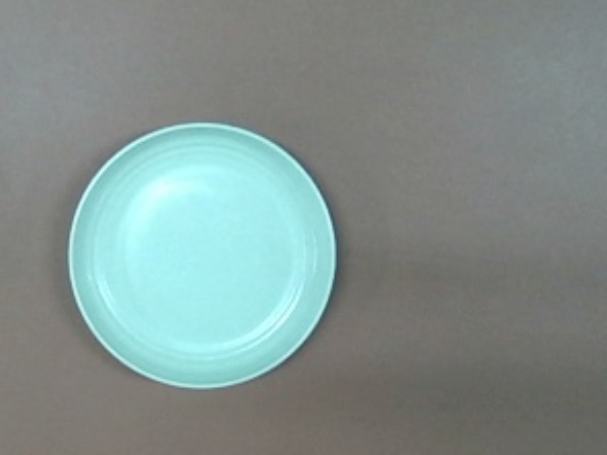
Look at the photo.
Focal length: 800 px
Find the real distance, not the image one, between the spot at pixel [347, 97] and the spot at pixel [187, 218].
Just about 148 millimetres.
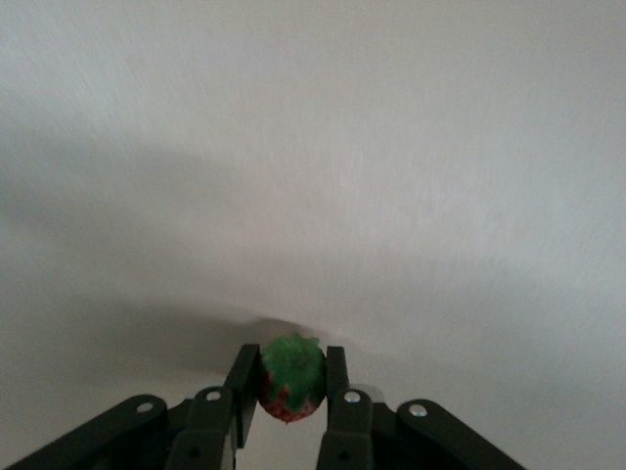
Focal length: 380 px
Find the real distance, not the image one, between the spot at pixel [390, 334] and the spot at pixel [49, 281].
Just about 146 millimetres.
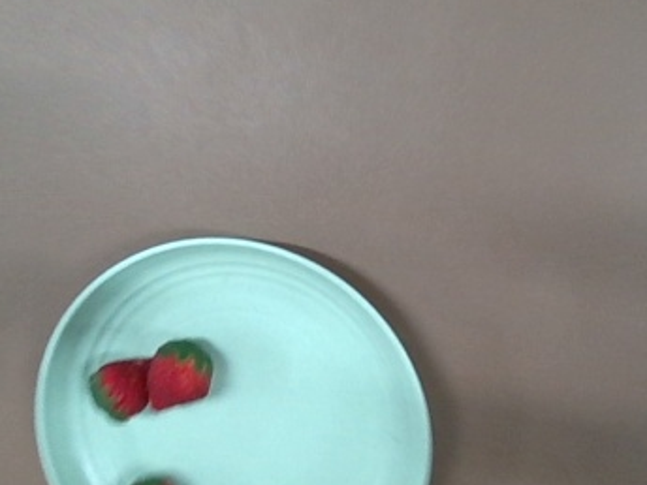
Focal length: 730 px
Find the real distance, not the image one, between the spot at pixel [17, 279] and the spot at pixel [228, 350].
Just about 119 millimetres.
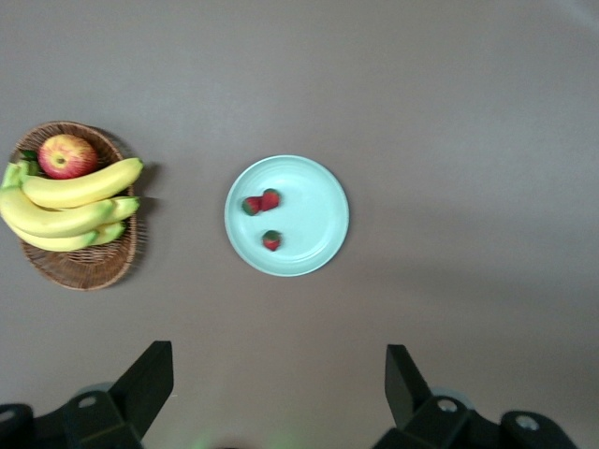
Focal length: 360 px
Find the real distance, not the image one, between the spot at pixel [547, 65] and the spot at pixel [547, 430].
Just about 634 millimetres.
